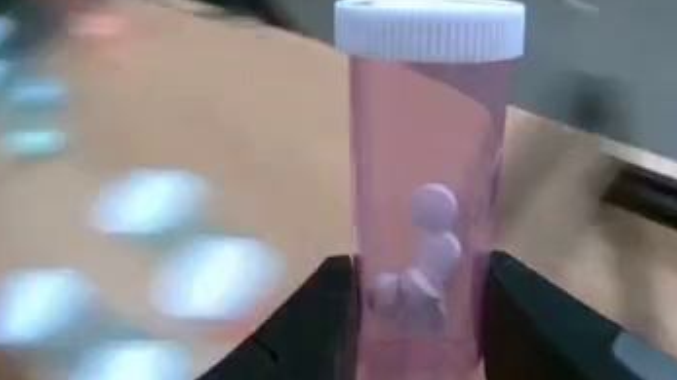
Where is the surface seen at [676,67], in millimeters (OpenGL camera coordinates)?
(826, 300, -1502)

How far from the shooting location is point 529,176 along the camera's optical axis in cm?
22.6

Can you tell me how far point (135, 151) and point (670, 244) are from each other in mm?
292

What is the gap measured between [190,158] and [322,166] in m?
0.08

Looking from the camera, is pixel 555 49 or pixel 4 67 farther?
pixel 555 49

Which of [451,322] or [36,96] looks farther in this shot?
[36,96]

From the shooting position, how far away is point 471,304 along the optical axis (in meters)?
0.10

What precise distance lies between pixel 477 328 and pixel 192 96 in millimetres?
274

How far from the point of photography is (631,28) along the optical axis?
1.62 m

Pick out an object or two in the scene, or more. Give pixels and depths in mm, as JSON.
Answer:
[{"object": "white cap", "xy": [430, 28], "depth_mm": 83}]

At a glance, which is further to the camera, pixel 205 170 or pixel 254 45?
pixel 254 45

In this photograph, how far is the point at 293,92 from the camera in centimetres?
30.9

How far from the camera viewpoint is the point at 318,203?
0.842 ft

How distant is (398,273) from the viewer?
0.10 m

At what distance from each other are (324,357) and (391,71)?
0.04m

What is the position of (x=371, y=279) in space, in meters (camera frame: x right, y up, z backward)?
(0.005, -0.014, -0.102)

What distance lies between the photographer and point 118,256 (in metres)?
0.29

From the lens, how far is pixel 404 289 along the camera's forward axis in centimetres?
9.9
